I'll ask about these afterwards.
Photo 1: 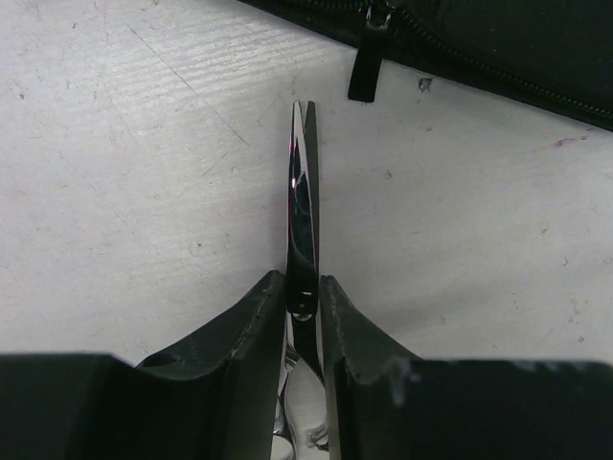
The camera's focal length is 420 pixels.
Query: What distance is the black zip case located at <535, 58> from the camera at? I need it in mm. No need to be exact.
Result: 122 millimetres
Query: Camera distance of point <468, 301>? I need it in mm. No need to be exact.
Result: 158 millimetres
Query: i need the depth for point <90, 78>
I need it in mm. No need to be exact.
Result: 129 millimetres
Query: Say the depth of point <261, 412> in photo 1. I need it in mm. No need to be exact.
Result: 89 millimetres
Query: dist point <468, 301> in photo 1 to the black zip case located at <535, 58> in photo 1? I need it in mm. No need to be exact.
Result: 87 millimetres
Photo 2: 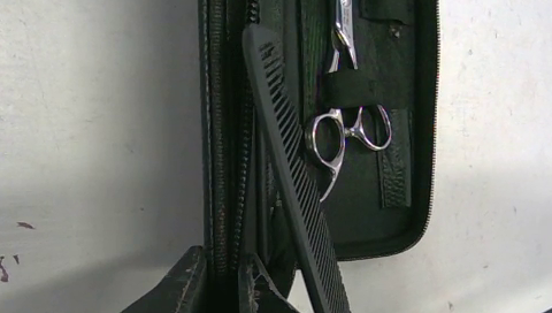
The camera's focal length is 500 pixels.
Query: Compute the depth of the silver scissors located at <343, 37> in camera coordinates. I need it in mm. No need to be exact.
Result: 243 millimetres
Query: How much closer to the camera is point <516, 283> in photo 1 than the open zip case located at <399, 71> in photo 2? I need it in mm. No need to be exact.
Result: 121 millimetres
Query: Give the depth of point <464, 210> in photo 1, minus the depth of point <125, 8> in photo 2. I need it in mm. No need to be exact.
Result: -42 millimetres
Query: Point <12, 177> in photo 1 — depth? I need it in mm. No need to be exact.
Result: 138 millimetres
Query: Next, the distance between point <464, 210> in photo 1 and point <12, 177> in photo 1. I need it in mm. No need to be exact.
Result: 154 millimetres
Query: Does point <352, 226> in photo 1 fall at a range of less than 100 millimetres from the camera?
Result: no
